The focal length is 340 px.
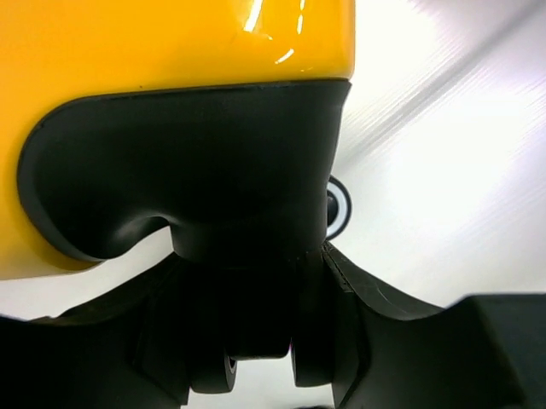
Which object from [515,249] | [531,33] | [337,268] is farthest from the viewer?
[515,249]

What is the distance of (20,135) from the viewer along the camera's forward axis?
0.070 m

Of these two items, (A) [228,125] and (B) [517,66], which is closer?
(A) [228,125]

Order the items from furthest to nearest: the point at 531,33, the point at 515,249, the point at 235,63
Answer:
the point at 515,249, the point at 531,33, the point at 235,63

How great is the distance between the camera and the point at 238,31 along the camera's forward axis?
0.064 metres

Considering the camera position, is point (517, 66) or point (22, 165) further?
point (517, 66)

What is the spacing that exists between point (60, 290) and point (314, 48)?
36.5 centimetres

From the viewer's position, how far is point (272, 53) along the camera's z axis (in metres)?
0.066

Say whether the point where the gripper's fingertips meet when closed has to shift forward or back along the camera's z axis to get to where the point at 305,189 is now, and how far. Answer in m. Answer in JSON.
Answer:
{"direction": "back", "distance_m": 0.064}

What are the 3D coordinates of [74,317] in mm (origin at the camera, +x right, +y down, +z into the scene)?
(-42, 23, 69)

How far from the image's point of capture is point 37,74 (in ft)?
0.216

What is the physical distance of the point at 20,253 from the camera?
0.266 feet

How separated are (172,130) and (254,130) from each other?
0.018m

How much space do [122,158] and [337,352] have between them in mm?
86

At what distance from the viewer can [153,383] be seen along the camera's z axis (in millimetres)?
86

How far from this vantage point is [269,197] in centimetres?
8.3

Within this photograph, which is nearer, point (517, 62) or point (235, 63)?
point (235, 63)

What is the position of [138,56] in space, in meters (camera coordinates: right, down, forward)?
(-0.027, -0.029, 0.065)

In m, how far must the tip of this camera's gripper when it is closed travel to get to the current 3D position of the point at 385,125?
0.178

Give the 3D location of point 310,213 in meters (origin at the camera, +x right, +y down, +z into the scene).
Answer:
(0.010, 0.002, 0.091)

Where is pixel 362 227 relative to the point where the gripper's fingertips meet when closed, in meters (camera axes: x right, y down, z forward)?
(0.084, 0.001, 0.146)

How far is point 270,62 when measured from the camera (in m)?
0.067

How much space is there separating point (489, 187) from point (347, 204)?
121mm

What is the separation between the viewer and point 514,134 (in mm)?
269

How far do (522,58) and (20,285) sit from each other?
1.608 feet

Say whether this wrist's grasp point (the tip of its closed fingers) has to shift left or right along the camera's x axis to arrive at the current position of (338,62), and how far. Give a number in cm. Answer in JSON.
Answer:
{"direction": "right", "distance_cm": 2.0}

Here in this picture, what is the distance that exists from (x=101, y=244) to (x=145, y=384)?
36 mm
